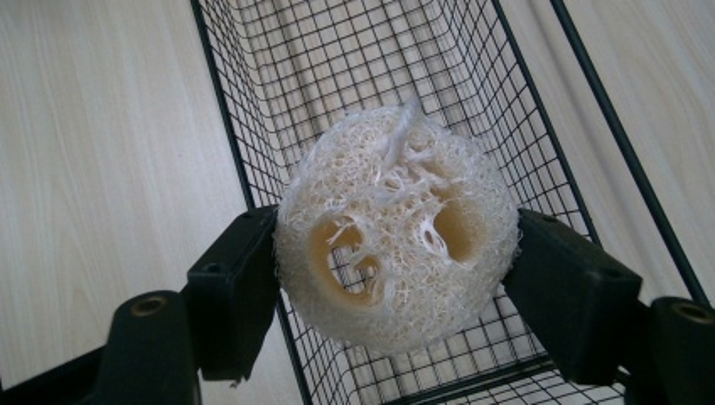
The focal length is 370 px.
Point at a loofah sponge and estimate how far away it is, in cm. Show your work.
Location: (395, 194)
Opposite edges: (325, 335), (459, 136)
Apparent size = sqrt((459 - 325)**2 + (335 - 136)**2) = 240 px
True size ~ 5.4 cm
Distance = focal length * true size / apparent size = 370 * 5.4 / 240 = 8.3 cm
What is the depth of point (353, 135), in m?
0.079
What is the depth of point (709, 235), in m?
0.224
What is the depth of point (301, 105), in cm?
26.3
